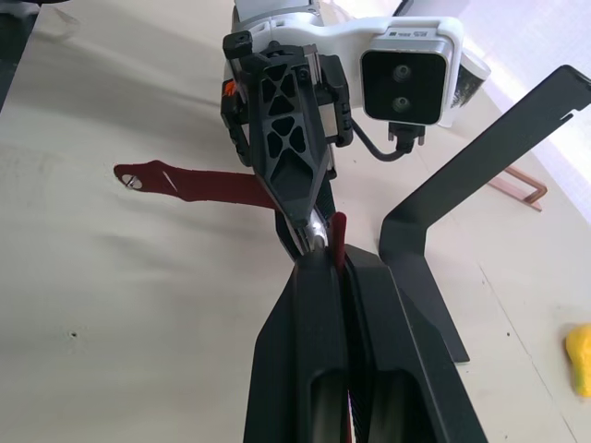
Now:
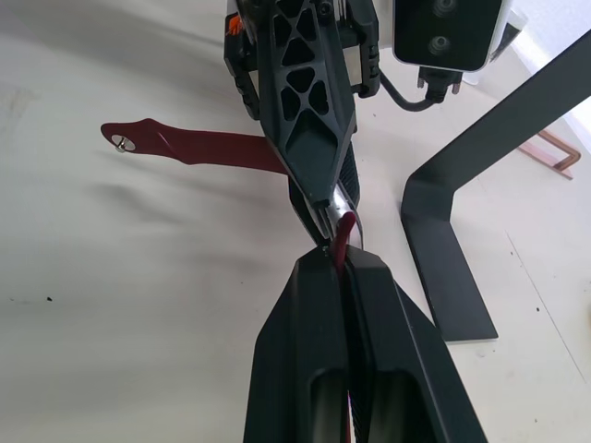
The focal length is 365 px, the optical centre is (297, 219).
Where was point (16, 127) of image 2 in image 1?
[44, 187]
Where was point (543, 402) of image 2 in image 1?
[513, 420]
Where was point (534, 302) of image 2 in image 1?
[504, 327]
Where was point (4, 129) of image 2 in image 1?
[34, 189]
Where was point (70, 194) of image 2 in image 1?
[89, 243]
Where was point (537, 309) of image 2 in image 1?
[508, 334]
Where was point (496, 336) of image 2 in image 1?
[468, 360]
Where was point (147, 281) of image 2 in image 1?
[155, 316]
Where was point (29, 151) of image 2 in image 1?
[54, 207]
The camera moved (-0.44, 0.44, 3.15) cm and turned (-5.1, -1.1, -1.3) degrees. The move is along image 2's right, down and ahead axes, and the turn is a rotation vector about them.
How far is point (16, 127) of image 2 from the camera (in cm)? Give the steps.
Match in image 1: (44, 187)
Lens distortion: too large to triangulate
Estimated depth ~ 16.8 cm
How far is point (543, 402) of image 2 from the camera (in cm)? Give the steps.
Match in image 1: (513, 420)
Lens distortion: small
With the camera's turn undone = (513, 420) rotated by (5.1, 1.1, 1.3) degrees = (509, 386)
Disparity in x = 509 - 543 = -34 px
Pixels from centre = 509 - 297 = 212 px
Depth = (focal length * move right - pixels from centre * move ahead) / disparity = (365 * (-0.44) - 212 * 3.15) / (-34) = (-160.6 - 667.8) / (-34) = -828.4 / (-34) = 24.4 cm
